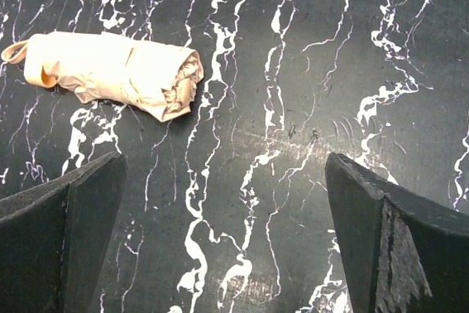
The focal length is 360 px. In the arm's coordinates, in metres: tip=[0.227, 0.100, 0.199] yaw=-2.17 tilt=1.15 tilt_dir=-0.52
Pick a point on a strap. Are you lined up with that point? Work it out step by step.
Strap: at (13, 58)
Spot straight below the gripper: (266, 190)
Offset right in the image ≈ -0.265 m
Offset up in the image ≈ 0.143 m
Image right, in the arm's axes = (cos(yaw), sin(yaw)) = (cos(-2.17), sin(-2.17)) = (-0.564, -0.826)
Image up, in the arm's axes = (-sin(yaw), cos(yaw)) = (0.826, -0.564)
Move = offset right · image right + offset up · image up = -0.265 · (-0.564, -0.826) + 0.143 · (0.826, -0.564) = (0.268, 0.138) m
Target = tip + move = (0.227, 0.100) + (0.268, 0.138) = (0.495, 0.238) m
Length of the move = √(0.268² + 0.138²) = 0.301 m
Lined up (within 0.02 m)? 0.301 ≥ 0.02, so no
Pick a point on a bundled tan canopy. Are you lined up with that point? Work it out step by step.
Bundled tan canopy: at (108, 66)
Spot straight below the gripper: (266, 190)
Offset right in the image ≈ -0.131 m
Offset up in the image ≈ 0.107 m
Image right, in the arm's axes = (cos(yaw), sin(yaw)) = (cos(-2.17), sin(-2.17)) = (-0.564, -0.826)
Image up, in the arm's axes = (-sin(yaw), cos(yaw)) = (0.826, -0.564)
Move = offset right · image right + offset up · image up = -0.131 · (-0.564, -0.826) + 0.107 · (0.826, -0.564) = (0.162, 0.048) m
Target = tip + move = (0.227, 0.100) + (0.162, 0.048) = (0.389, 0.148) m
Length of the move = √(0.162² + 0.048²) = 0.169 m
Lined up (within 0.02 m)? 0.169 ≥ 0.02, so no
